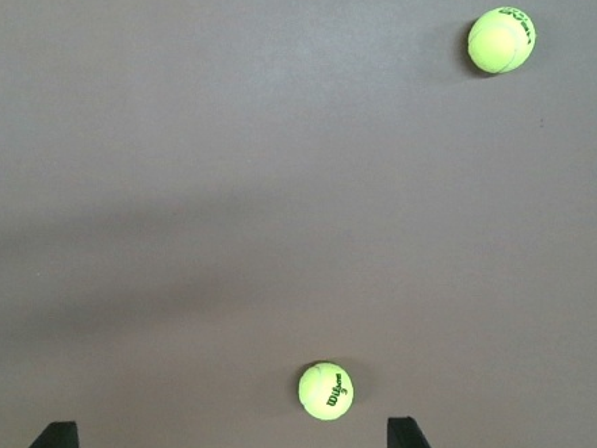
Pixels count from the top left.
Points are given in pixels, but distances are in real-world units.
measured distance point (129, 444) to point (467, 432):
459 millimetres
point (441, 133)–point (500, 306) distance:
235 millimetres
distance camera to point (232, 364):
673 millimetres
Euclidean distance point (578, 196) to point (232, 364):
479 millimetres
point (500, 306) depth (from camera):
679 millimetres
lens-to-point (441, 133) distance:
629 millimetres
depth to point (129, 444):
688 millimetres
